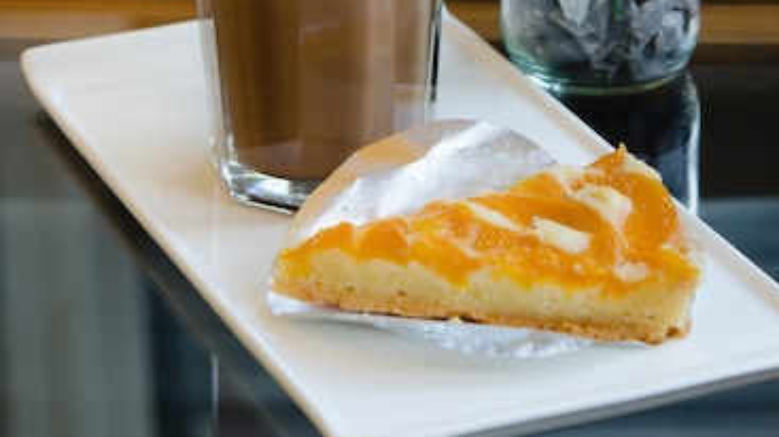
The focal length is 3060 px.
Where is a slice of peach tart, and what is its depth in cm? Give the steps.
Position in the image: (518, 257)
Edge pixels: (272, 270), (697, 249)
Span in the image = √((697 - 272)² + (270 - 249)²) = 426 px
Actual span ≈ 10.9 cm
Distance from the camera = focal length · actual span / span in the image = 3060 · 10.9 / 426 = 78.3 cm
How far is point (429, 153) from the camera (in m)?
0.842
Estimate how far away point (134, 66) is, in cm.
94.6
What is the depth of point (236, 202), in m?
0.865
